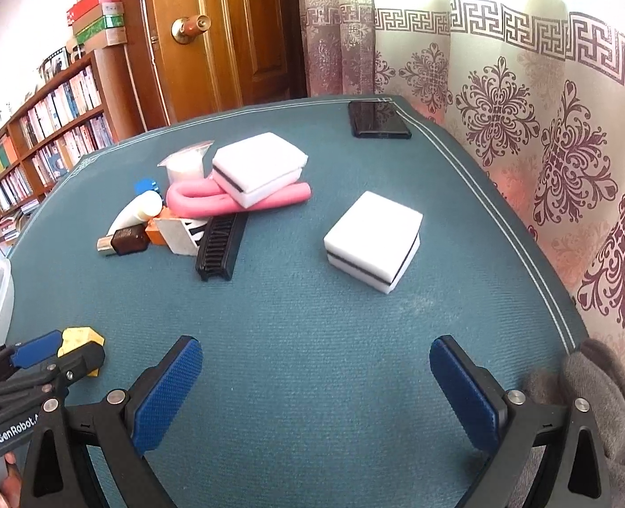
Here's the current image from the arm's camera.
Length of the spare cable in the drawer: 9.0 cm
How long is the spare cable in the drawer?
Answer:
9.0 cm
How far off is the spot at column 215, row 166 from whoever took this picture, in cm? Roughly is fine.
Answer:
Looks like 20 cm.
By how much does the camera's distance to the spot at column 135, row 216 exceed its distance to the spot at column 269, row 371, in cm? Roughly is fine.
Answer:
7 cm more distance.
the black phone @ column 377, row 120 vs the spot at column 411, row 432, which is further away
Answer:
The black phone @ column 377, row 120 is deeper.
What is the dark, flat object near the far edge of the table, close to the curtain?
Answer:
It looks like a black smartphone lying flat.
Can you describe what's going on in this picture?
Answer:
A gripper with blue pads reaches over a teal-covered surface holding white sponge-like blocks, a bent pink foam tube and a pile of small items, with a curtain, a door and a bookshelf behind.
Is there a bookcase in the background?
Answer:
Yes, there is a wooden bookcase filled with books in the background.
